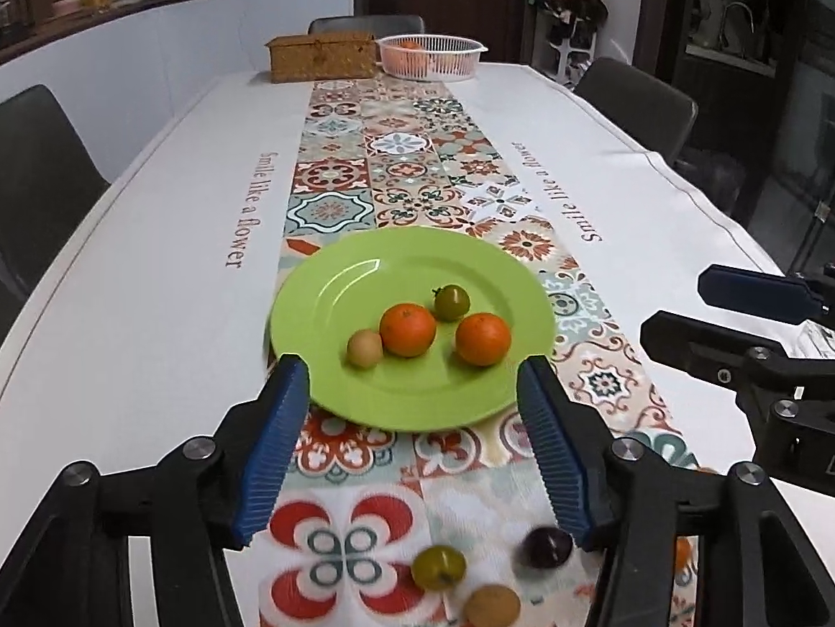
In pixel coordinates where y counts downward from the top row, which of the small green fruit near 452,302 or the dark plum has the smaller y value?
Answer: the small green fruit
In a nearest-first ordering of the dark plum and the small green fruit near 452,302 by distance from the camera, would placing the small green fruit near 452,302 second be correct or wrong?
Answer: correct
To crop this photo so the dark plum stays in but the small brown fruit near 364,349 is cut off, which side should I trim from, right or left?
Answer: left
Suppose the dark plum gets nudged to the left in the picture; would it end up more centred?
Answer: yes
